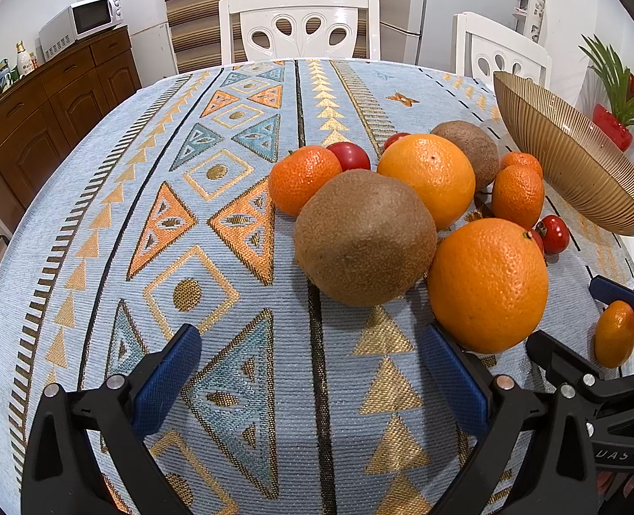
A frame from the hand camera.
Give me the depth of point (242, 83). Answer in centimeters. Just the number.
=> 30.6
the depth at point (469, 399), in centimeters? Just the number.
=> 6.5
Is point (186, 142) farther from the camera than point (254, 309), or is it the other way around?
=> point (186, 142)
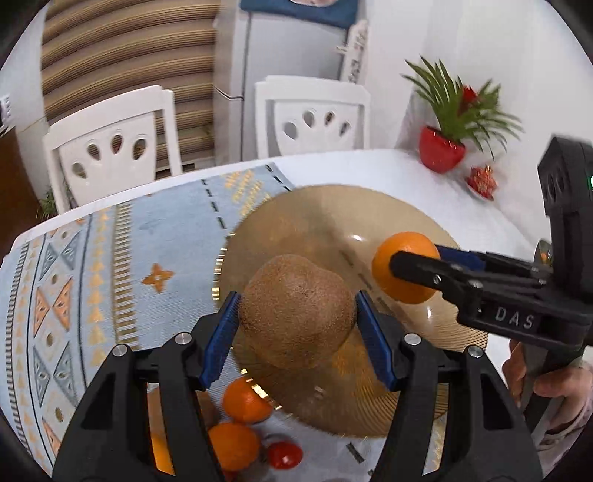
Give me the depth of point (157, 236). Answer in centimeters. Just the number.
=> 28.0
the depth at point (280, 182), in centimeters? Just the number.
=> 40.3
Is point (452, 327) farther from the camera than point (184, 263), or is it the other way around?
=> point (184, 263)
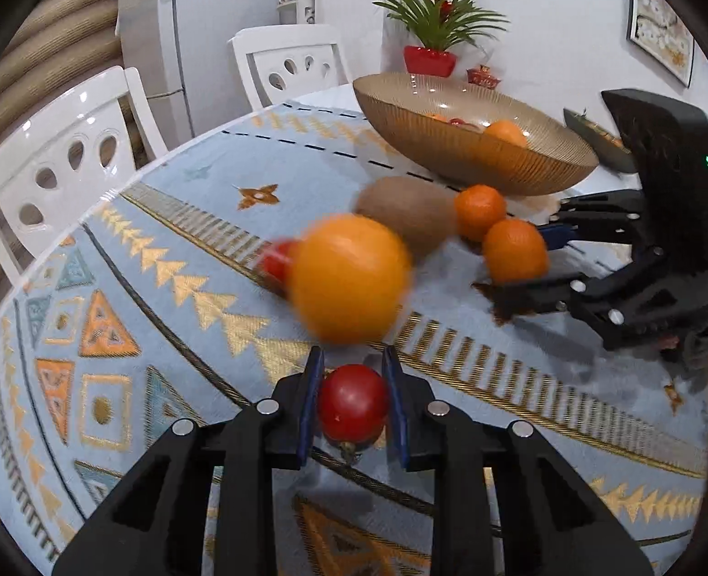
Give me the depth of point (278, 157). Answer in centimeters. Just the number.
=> 26.4
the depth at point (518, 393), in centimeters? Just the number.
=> 12.1
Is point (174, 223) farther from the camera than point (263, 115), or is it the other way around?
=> point (263, 115)
